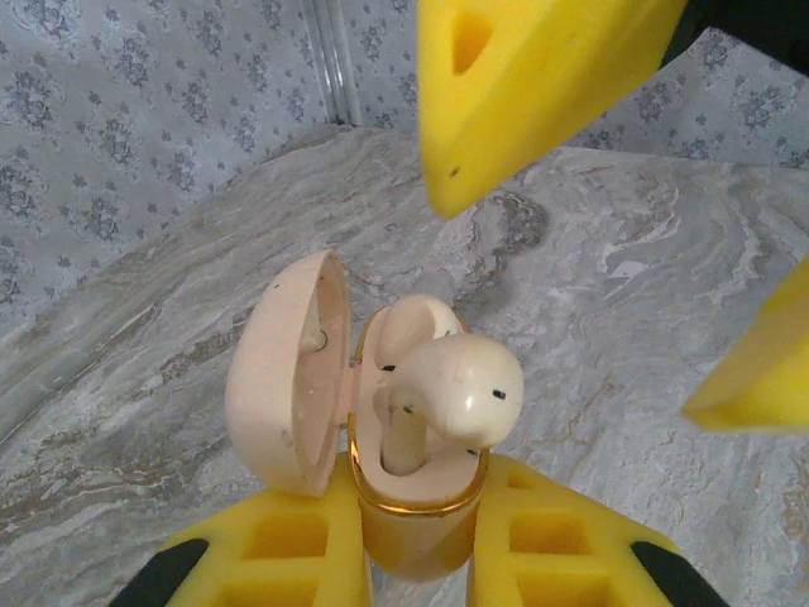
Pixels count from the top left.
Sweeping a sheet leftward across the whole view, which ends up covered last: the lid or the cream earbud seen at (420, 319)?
the lid
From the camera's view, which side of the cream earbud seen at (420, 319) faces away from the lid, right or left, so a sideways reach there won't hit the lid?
right
